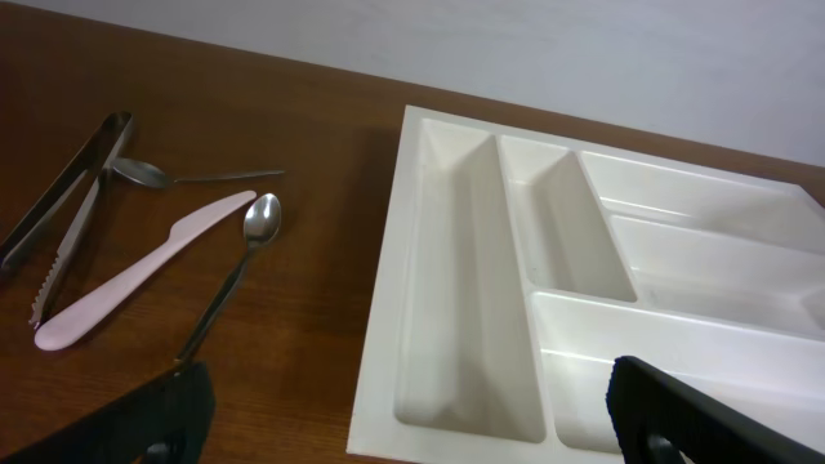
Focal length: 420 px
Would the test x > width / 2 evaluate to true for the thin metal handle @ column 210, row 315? no
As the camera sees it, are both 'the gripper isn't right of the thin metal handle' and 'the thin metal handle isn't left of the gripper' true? no
